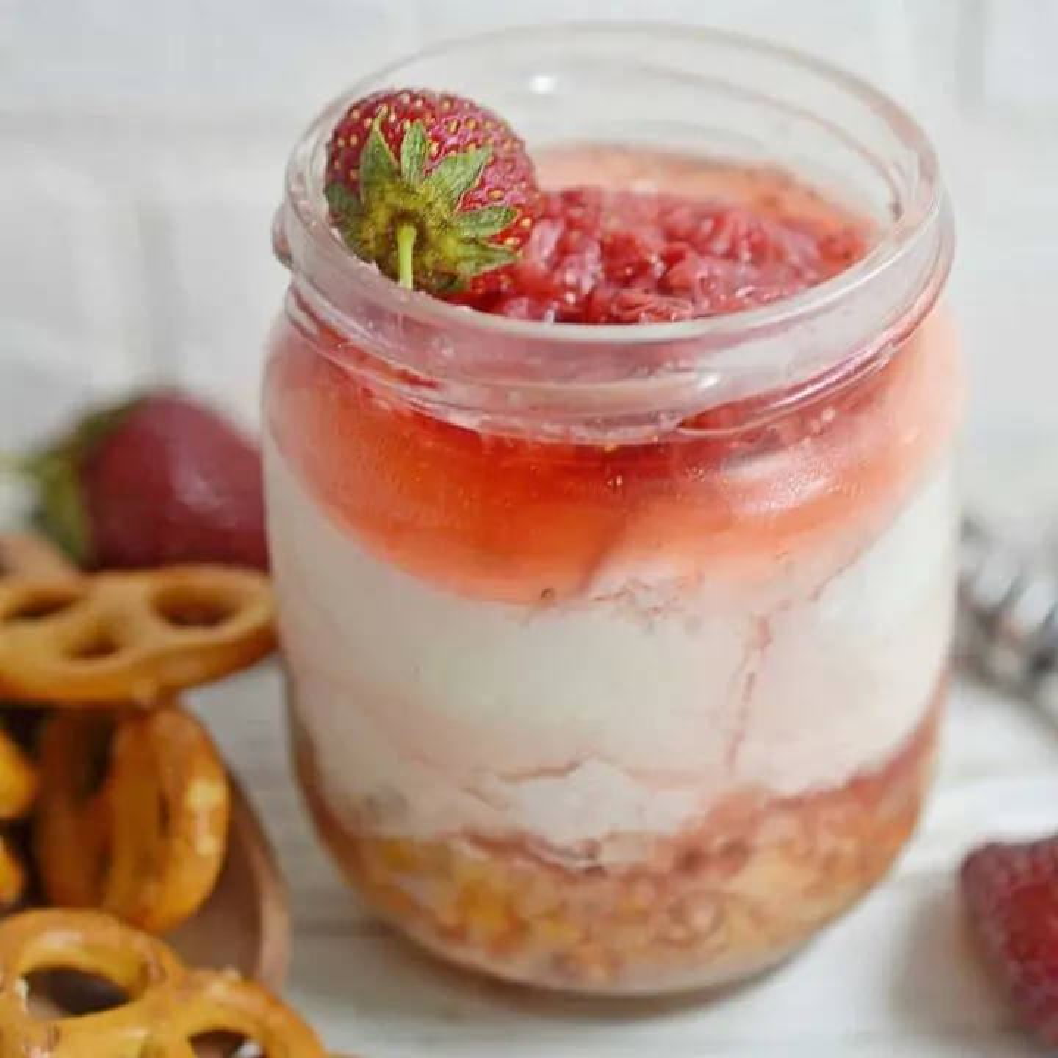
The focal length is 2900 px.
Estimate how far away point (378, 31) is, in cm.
35.2
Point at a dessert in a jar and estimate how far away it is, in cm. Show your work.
Location: (610, 497)
Opposite edges: (610, 27), (617, 989)
Apparent size = √((617 − 610)² + (989 − 27)²) = 962 px
Real size ≈ 9.6 cm
Depth = focal length × real size ÷ apparent size = 2900 × 9.6 ÷ 962 = 28.9 cm
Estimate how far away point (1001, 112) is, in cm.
35.8
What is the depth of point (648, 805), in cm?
28.9
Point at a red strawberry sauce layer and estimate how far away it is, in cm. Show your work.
Location: (625, 487)
Opposite edges: (296, 475), (948, 334)
Apparent size = √((948 − 296)² + (475 − 334)²) = 667 px
Real size ≈ 6.5 cm
Depth = focal length × real size ÷ apparent size = 2900 × 6.5 ÷ 667 = 28.3 cm
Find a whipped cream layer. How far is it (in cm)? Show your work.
Location: (606, 679)
Opposite edges: (294, 697), (941, 661)
Apparent size = √((941 − 294)² + (697 − 661)²) = 648 px
Real size ≈ 6.4 cm
Depth = focal length × real size ÷ apparent size = 2900 × 6.4 ÷ 648 = 28.6 cm
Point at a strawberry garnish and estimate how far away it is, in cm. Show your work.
Location: (152, 488)
Opposite edges: (16, 468), (263, 497)
Apparent size = √((263 − 16)² + (497 − 468)²) = 249 px
Real size ≈ 3.2 cm
Depth = focal length × real size ÷ apparent size = 2900 × 3.2 ÷ 249 = 37.3 cm
